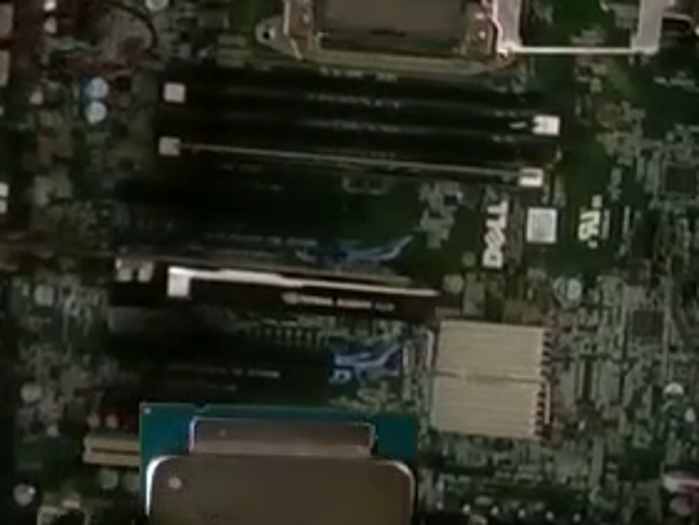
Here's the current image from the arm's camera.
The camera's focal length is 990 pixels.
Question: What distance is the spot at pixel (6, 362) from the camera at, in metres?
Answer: Somewhere near 0.380 m.

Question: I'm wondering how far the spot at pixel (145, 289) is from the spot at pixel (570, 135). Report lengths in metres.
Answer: Estimated: 0.180 m.

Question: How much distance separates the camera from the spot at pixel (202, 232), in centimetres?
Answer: 38.8 cm.

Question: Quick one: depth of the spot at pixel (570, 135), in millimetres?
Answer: Roughly 407 mm.

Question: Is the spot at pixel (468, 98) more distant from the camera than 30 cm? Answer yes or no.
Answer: yes

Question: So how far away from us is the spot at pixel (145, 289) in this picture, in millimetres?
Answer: Maybe 385 mm.

